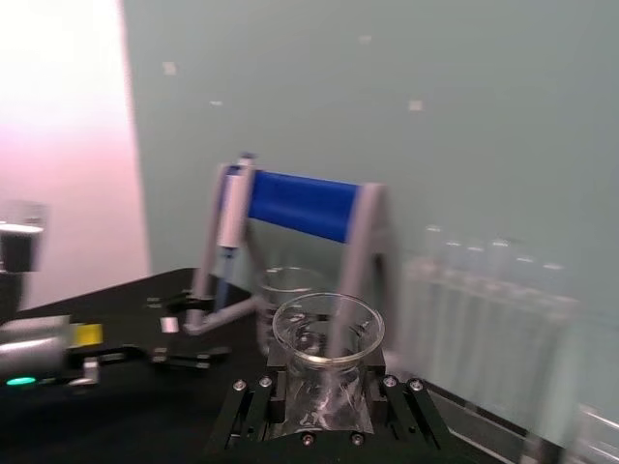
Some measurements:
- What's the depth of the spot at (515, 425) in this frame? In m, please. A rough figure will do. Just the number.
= 0.44
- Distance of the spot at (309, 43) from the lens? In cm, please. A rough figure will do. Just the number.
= 55
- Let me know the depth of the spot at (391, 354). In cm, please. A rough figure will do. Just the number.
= 53
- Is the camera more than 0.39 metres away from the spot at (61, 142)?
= yes
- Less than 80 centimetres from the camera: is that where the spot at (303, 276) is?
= yes
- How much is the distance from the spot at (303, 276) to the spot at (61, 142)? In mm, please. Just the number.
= 721
